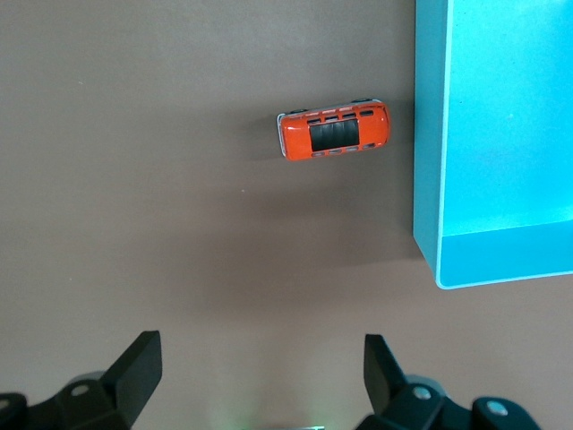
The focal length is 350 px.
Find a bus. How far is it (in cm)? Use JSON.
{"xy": [334, 132], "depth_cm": 35.5}
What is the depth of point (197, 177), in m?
0.429
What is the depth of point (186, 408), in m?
0.596
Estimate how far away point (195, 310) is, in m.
0.511
